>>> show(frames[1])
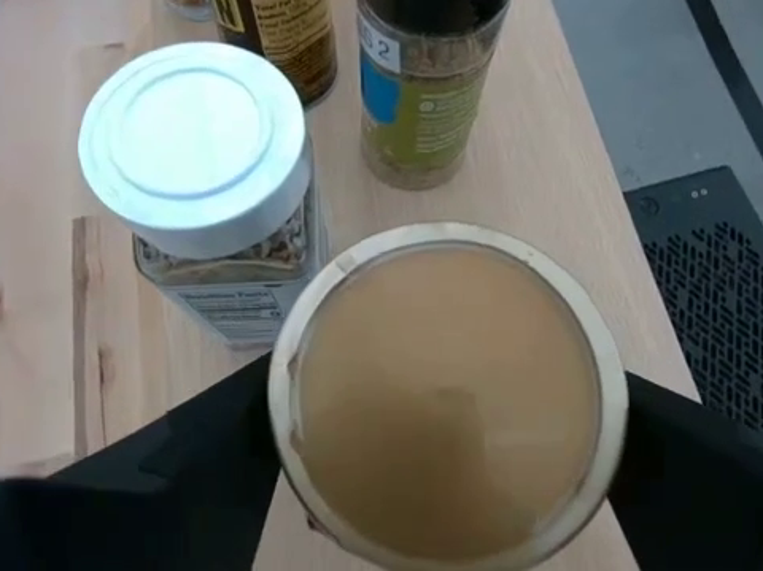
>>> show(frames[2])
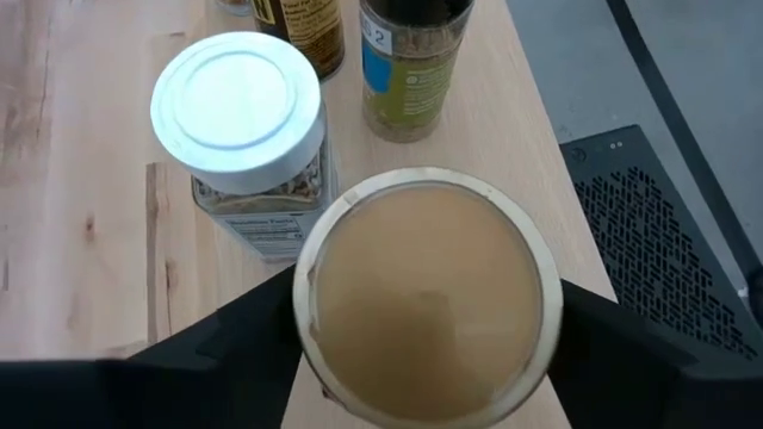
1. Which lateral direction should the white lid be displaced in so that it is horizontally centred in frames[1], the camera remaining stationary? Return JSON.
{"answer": "right"}
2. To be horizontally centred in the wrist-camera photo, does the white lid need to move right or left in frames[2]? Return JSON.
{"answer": "right"}
